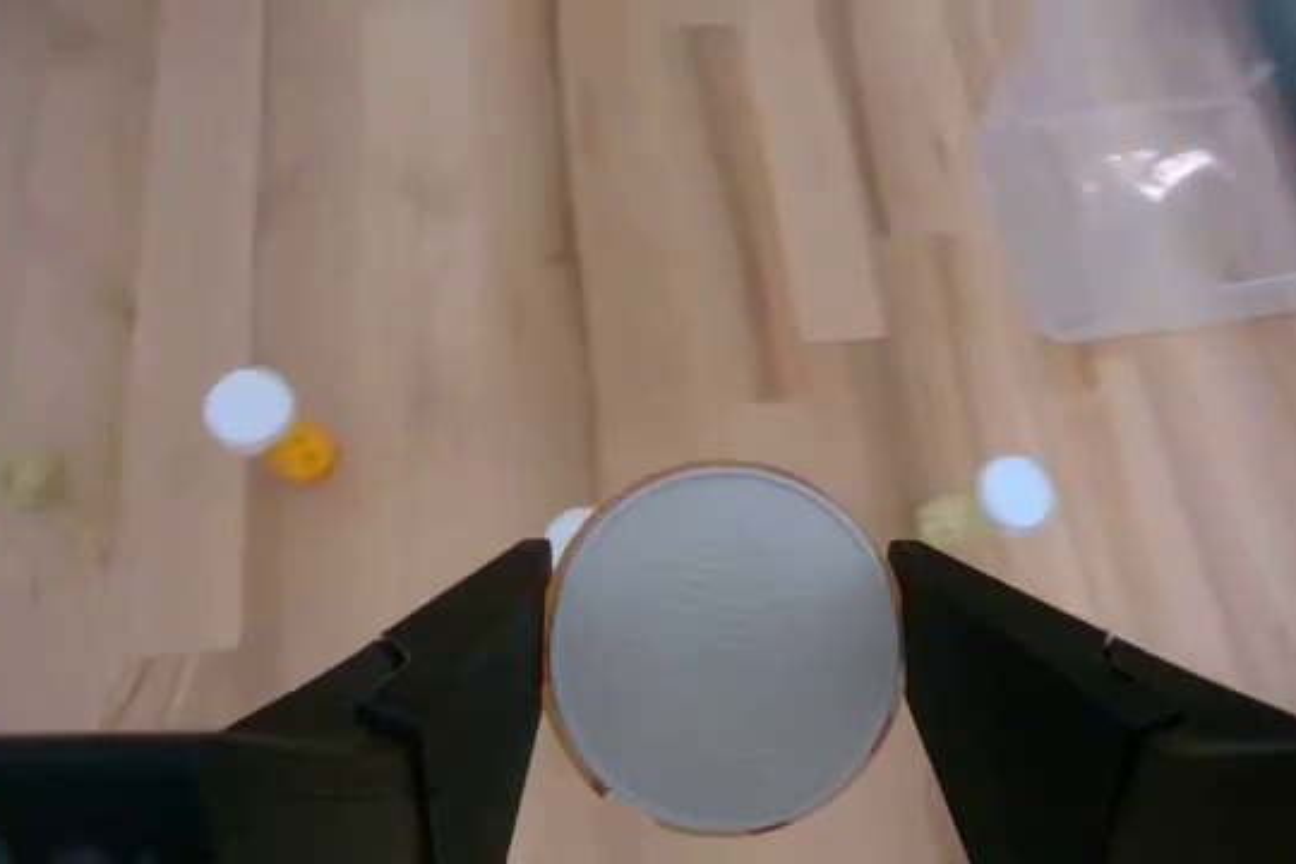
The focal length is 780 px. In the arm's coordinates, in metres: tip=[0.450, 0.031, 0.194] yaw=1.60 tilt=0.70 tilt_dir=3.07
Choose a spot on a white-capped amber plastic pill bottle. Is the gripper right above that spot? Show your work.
White-capped amber plastic pill bottle: at (718, 646)
Spot straight below the gripper: (731, 572)
Gap right in the picture ≈ -0.003 m
Gap up in the picture ≈ -0.010 m
Picture right, in the arm's axes = (cos(yaw), sin(yaw)) = (cos(1.60), sin(1.60)) = (-0.029, 1.000)
Picture up, in the arm's axes = (-sin(yaw), cos(yaw)) = (-1.000, -0.029)
Move = gap right × picture right + gap up × picture up = -0.003 × (-0.029, 1.000) + (-0.010) × (-1.000, -0.029) = (0.010, -0.003) m
Goal = tip + move = (0.450, 0.031) + (0.010, -0.003) = (0.460, 0.028) m
Distance to move = √(0.010² + (-0.003)²) = 0.010 m
Lined up (within 0.02 m)? 0.010 < 0.02, so yes
